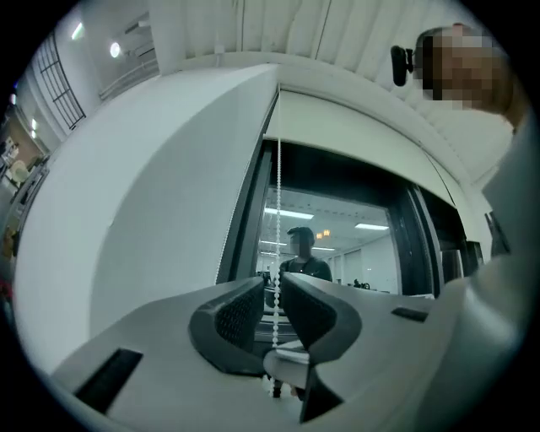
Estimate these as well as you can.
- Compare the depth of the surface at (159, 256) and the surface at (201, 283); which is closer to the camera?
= surface at (159, 256)
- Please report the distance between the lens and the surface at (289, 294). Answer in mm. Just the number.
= 85
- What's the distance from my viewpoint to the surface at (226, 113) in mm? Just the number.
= 186
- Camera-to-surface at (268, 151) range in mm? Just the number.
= 476
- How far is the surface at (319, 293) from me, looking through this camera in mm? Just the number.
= 62
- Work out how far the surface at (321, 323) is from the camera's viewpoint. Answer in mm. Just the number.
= 52
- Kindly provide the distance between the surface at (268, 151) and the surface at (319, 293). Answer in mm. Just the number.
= 510
